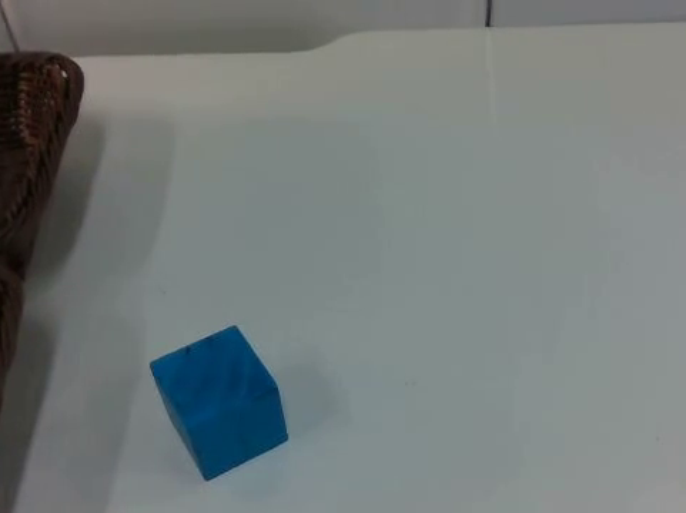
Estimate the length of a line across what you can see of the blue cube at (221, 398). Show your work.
Physical span ≈ 6.7 cm
Endpoints: (194, 343), (251, 458)
Apparent span = sqrt((251 - 194)^2 + (458 - 343)^2) = 128 px
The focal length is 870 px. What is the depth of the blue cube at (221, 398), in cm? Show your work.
Distance = focal length * physical span / apparent span = 870 * 6.7 / 128 = 45.5 cm
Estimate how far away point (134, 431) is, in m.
0.474
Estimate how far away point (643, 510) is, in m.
0.433
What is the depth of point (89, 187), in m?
0.606
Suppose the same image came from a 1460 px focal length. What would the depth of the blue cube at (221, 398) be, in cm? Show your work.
Distance = focal length * physical span / apparent span = 1460 * 6.7 / 128 = 76.4 cm
